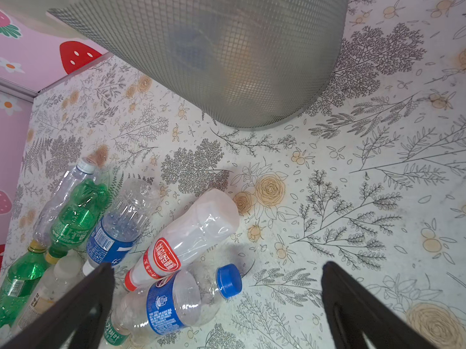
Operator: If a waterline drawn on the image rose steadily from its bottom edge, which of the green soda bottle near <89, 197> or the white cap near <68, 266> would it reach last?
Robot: the green soda bottle
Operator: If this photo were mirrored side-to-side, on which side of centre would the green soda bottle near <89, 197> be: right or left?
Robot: right
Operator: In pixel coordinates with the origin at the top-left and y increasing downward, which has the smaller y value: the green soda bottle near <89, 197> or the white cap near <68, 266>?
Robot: the green soda bottle
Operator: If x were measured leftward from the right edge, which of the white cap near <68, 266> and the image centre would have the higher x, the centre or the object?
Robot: the object
